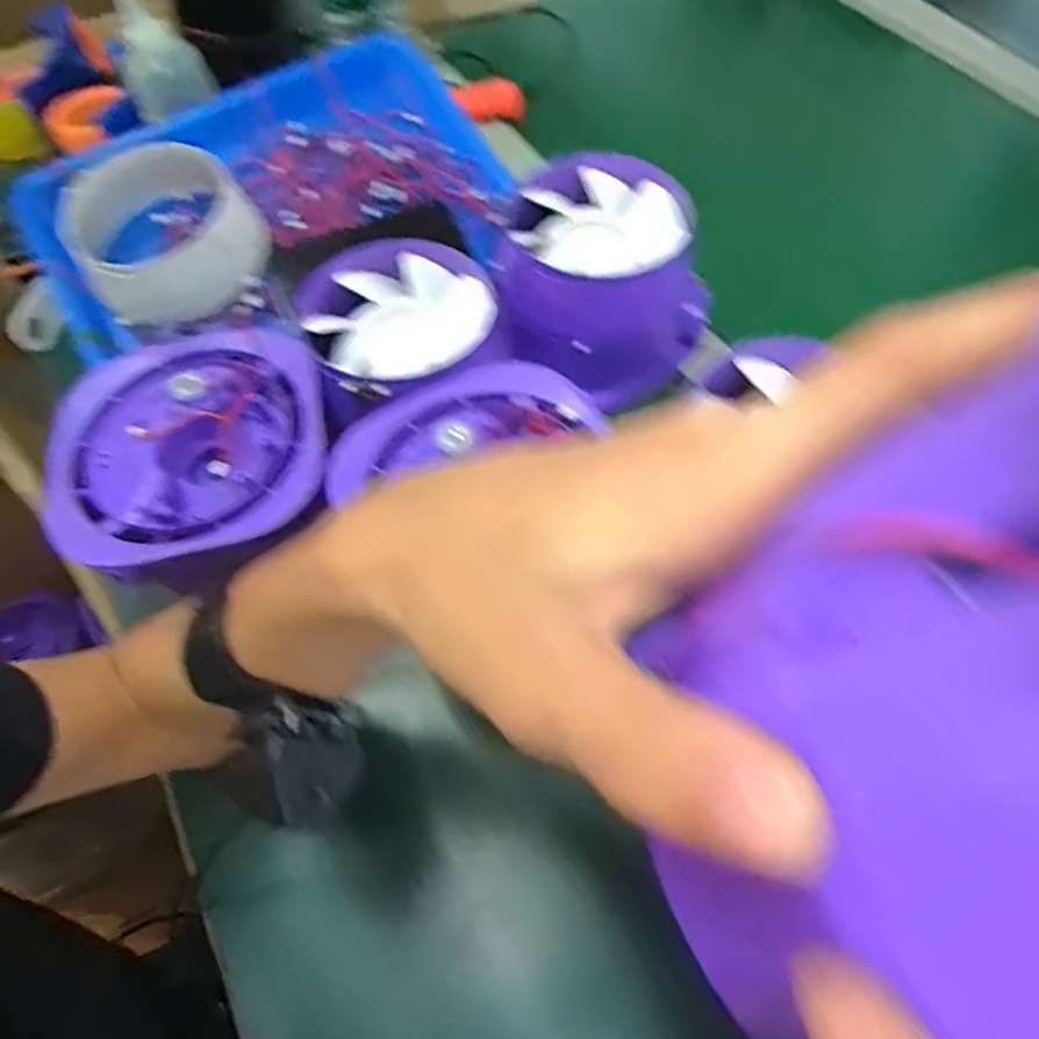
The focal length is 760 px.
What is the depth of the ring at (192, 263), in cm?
57.5
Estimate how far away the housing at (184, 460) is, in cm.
41.4
